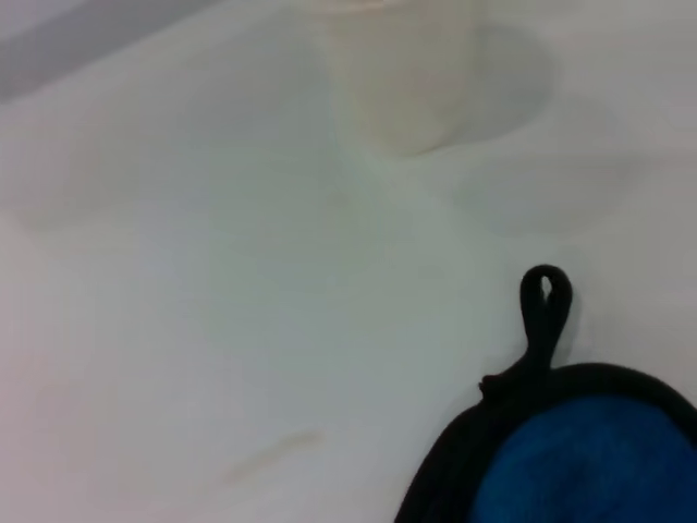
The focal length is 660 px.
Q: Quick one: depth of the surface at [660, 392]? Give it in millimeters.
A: 185
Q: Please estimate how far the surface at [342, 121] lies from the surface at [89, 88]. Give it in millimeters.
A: 131
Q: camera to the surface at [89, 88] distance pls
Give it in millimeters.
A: 317
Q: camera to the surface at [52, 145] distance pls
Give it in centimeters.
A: 30.2
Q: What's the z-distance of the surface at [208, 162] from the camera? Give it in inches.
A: 10.9
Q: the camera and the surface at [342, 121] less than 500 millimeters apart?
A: yes
